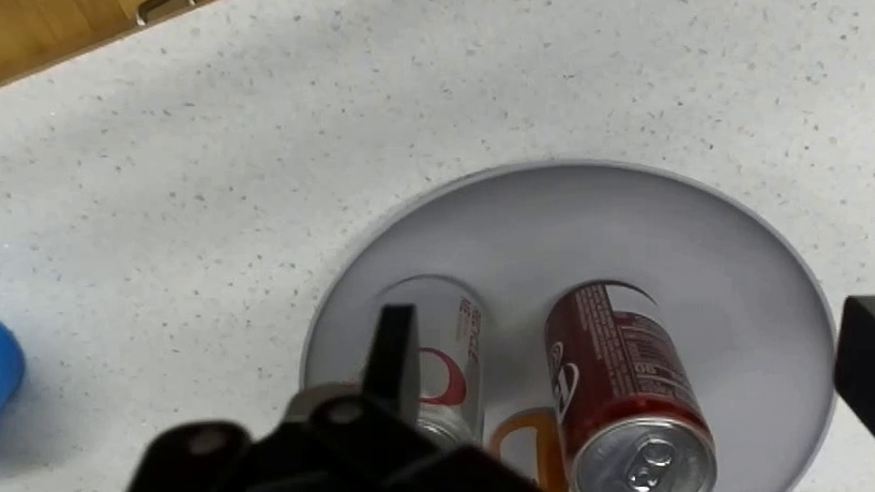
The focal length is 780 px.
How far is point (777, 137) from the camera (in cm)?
34.0
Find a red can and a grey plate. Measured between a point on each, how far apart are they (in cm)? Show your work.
Red can: pixel (633, 427), depth ≈ 28.2 cm
Grey plate: pixel (529, 228), depth ≈ 35.8 cm
Difference across the image ≈ 8.0 cm
Depth difference = 35.8 − 28.2 = 7.6 cm
Total distance = √(difference across the image² + depth difference²) = √(8.0² + 7.6²) = 11.0 cm
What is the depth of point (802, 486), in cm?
43.5
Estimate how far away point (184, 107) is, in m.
0.336
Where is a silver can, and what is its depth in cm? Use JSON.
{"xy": [448, 307], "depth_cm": 34.7}
